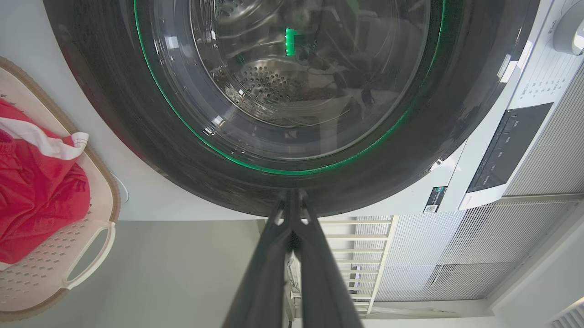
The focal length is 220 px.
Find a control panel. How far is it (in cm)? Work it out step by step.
Location: (506, 150)
Edges: (481, 190), (530, 106)
Size in the image = √((530 - 481)² + (190 - 106)²) = 97 px
True size ≈ 14.9 cm
Distance = focal length · true size / size in the image = 220 · 14.9 / 97 = 33.8 cm
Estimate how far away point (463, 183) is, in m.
0.362
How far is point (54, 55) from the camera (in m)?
0.258
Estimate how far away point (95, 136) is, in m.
0.323
